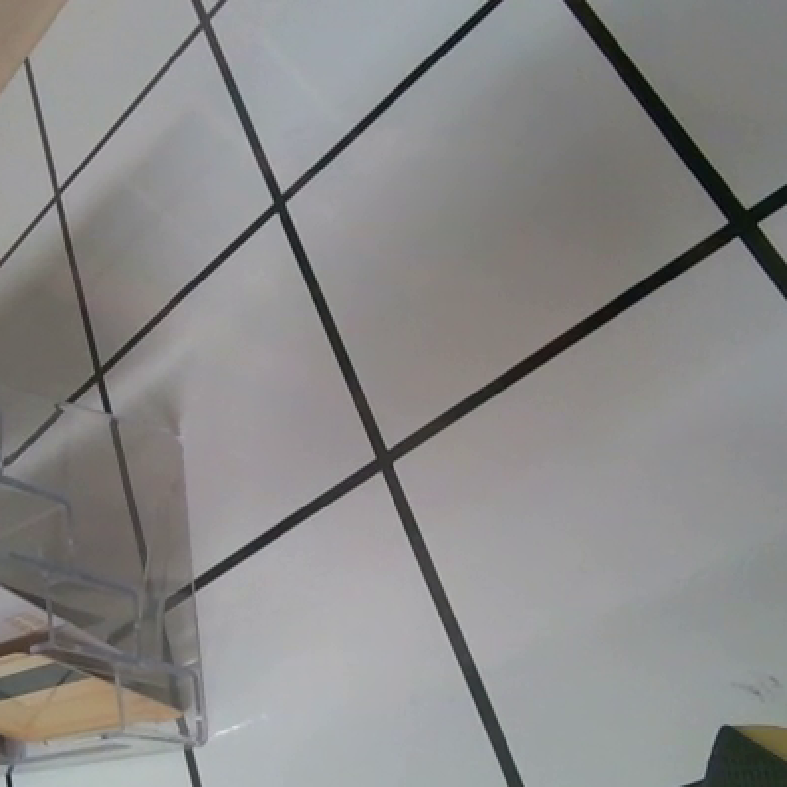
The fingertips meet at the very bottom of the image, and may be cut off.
- What is the distance between the camera and the organiser @ (104, 575)?
(A) 22.8 cm
(B) 40.2 cm
- (A)
- How far do the fingertips need to slide left or right to match up with the organiser @ (104, 575)?
(A) left 6.3 cm
(B) right 6.3 cm
- (A)
